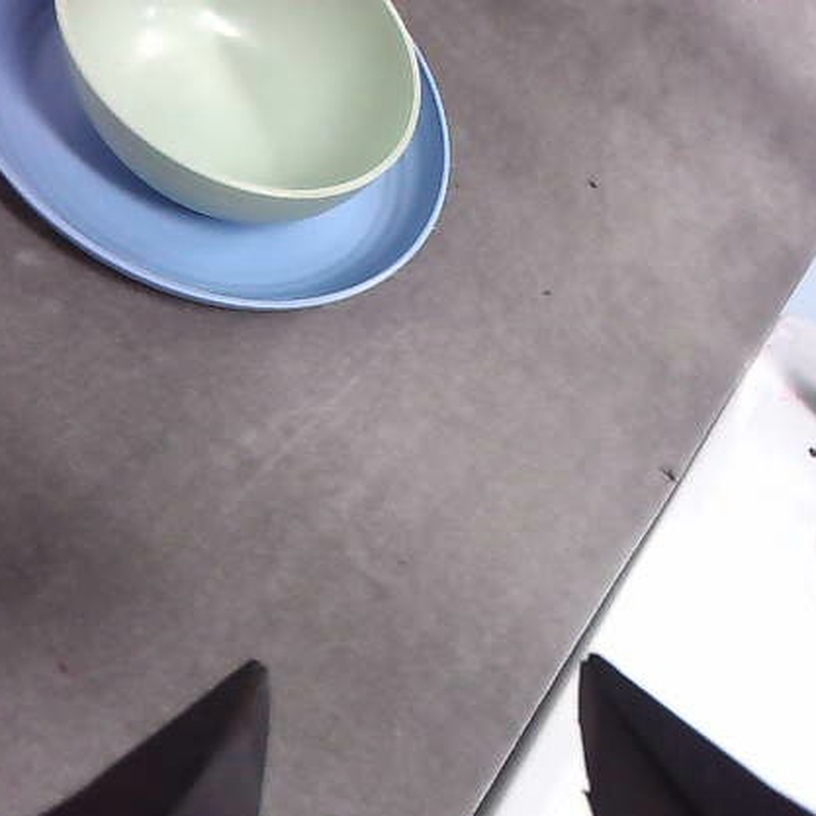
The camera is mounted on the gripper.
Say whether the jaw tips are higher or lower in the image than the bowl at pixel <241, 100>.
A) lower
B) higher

A

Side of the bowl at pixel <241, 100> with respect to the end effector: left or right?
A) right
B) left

B

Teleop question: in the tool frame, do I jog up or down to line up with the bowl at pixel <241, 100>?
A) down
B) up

B

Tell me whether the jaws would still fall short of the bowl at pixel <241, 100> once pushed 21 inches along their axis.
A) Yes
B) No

B

